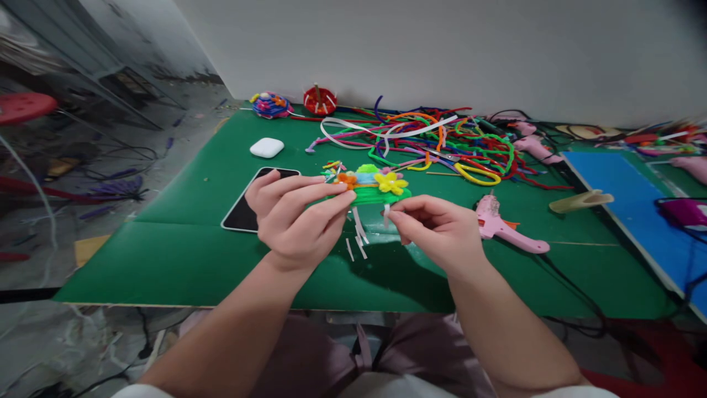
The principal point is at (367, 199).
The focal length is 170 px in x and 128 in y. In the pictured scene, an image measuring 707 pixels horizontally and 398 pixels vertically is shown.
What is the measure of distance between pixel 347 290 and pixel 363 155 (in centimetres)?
31.8

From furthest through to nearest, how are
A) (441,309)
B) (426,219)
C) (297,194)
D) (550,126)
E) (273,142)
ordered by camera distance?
(550,126)
(273,142)
(441,309)
(426,219)
(297,194)

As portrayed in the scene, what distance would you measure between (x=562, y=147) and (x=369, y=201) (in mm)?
610

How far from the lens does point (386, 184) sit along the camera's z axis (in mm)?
141

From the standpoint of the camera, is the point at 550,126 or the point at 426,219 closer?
the point at 426,219

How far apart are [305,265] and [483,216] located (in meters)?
0.283

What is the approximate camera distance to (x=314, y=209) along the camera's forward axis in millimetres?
112

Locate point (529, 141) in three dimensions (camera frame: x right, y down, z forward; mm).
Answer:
(393, -188, 419)

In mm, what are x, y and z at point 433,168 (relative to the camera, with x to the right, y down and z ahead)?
(141, -89, 367)

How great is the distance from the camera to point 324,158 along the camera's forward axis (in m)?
0.358

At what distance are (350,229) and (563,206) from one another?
390 mm

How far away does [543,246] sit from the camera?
26.1 centimetres

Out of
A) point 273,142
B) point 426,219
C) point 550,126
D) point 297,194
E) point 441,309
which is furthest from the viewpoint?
point 550,126

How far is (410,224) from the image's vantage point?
13.6cm

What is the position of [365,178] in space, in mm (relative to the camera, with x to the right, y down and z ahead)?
(-1, -24, 150)

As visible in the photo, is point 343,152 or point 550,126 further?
point 550,126

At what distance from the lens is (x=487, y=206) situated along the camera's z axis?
0.295 m

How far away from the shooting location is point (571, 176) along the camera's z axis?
1.269ft

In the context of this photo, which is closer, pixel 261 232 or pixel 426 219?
pixel 261 232

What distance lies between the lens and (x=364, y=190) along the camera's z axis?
0.468 feet

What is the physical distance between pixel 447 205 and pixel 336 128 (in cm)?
41.1

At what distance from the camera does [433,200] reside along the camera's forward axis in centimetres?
14.1

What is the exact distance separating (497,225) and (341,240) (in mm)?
249
